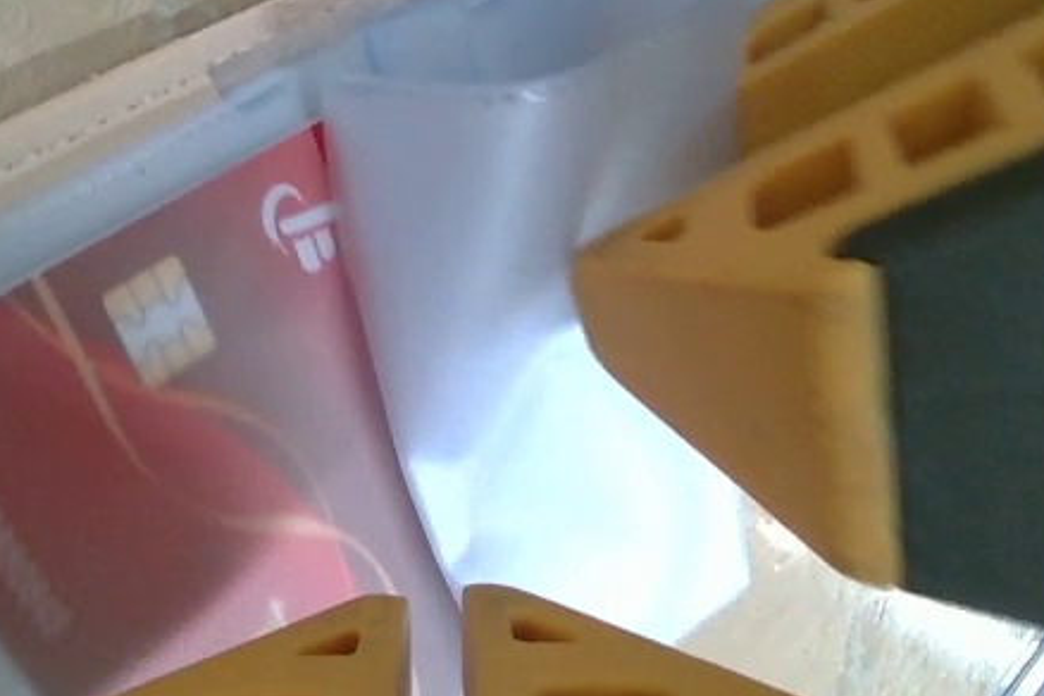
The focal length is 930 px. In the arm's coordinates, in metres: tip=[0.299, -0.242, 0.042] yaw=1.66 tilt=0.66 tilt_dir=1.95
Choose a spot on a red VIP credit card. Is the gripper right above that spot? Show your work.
Red VIP credit card: pixel (137, 451)
Spot straight below the gripper: (306, 525)
Gap right in the image ≈ -0.020 m
Gap up in the image ≈ 0.016 m
Image right, in the arm's axes = (cos(yaw), sin(yaw)) = (cos(1.66), sin(1.66)) = (-0.089, 0.996)
Image up, in the arm's axes = (-sin(yaw), cos(yaw)) = (-0.996, -0.089)
Move = gap right × image right + gap up × image up = -0.020 × (-0.089, 0.996) + 0.016 × (-0.996, -0.089) = (-0.014, -0.021) m
Target = tip + move = (0.299, -0.242) + (-0.014, -0.021) = (0.285, -0.263) m
Length of the move = √((-0.014)² + (-0.021)²) = 0.025 m
Lined up (within 0.02 m)? 0.025 ≥ 0.02, so no
